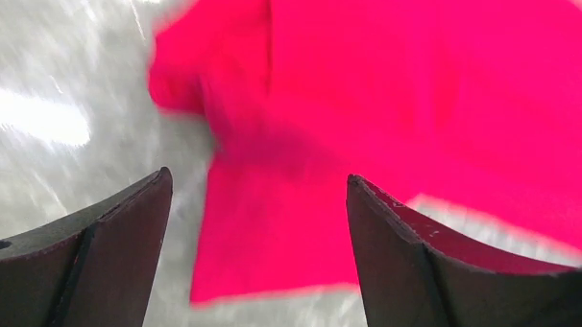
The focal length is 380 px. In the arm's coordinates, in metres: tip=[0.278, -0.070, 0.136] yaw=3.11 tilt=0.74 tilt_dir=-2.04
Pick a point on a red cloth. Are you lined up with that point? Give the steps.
Red cloth: at (375, 42)
Spot straight below the gripper: (200, 122)
Gap right in the image ~ 0.133 m
Gap up in the image ~ 0.057 m
Image right, in the arm's axes = (cos(yaw), sin(yaw)) = (cos(3.11), sin(3.11)) = (-1.000, 0.032)
Image up, in the arm's axes = (-sin(yaw), cos(yaw)) = (-0.032, -1.000)
Move = gap right * image right + gap up * image up = 0.133 * (-1.000, 0.032) + 0.057 * (-0.032, -1.000) = (-0.135, -0.053) m
Target = tip + move = (0.278, -0.070) + (-0.135, -0.053) = (0.143, -0.123) m
Length of the move = sqrt((-0.135)**2 + (-0.053)**2) = 0.145 m
Lined up (within 0.02 m)? 0.145 >= 0.02, so no
